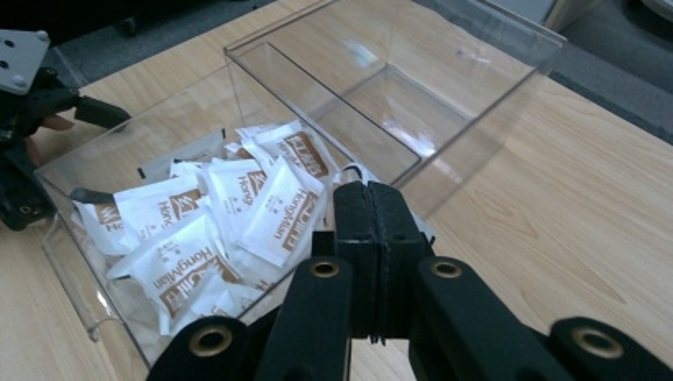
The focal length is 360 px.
Q: Out of the point at (526,189) and the point at (437,316), which is closer in?
A: point at (437,316)
Q: Point to any sachets, then give the depth in centimeters. (Use not visible if it's out of view.)
A: (209,220), 20.7 cm
